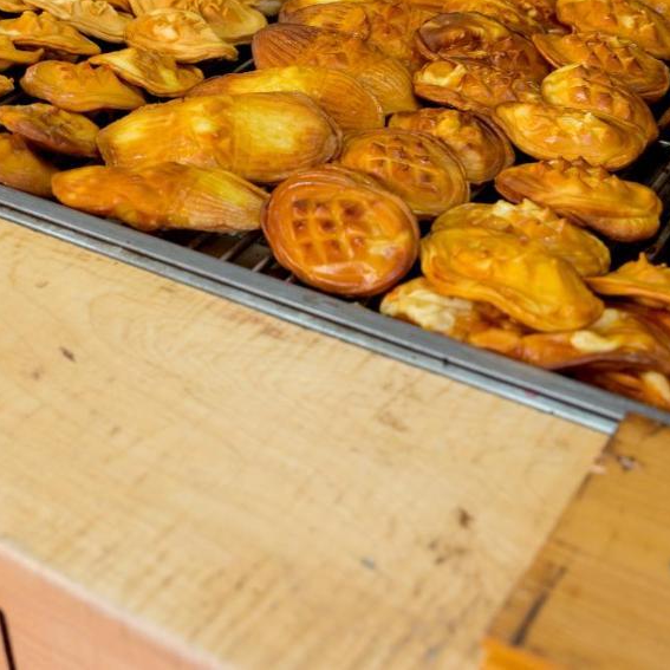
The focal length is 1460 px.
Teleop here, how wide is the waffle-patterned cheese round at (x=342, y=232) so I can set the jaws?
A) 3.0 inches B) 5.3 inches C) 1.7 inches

A) 3.0 inches

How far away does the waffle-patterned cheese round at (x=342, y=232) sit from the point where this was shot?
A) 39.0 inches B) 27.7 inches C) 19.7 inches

B) 27.7 inches

